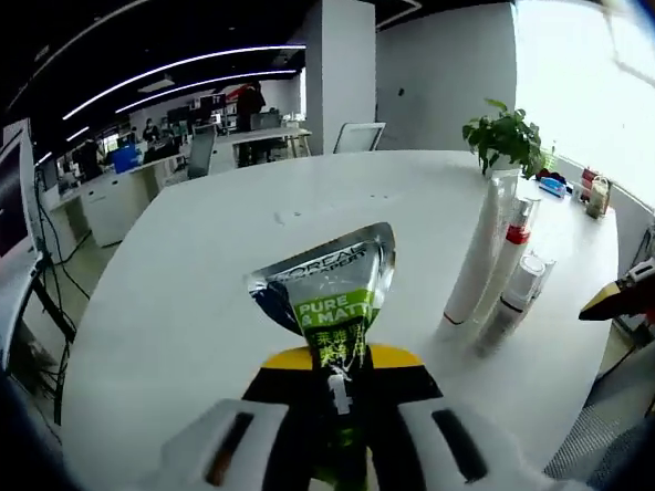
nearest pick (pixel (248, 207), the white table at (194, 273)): the white table at (194, 273)
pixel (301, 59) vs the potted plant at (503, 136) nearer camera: the potted plant at (503, 136)
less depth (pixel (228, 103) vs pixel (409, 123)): pixel (409, 123)
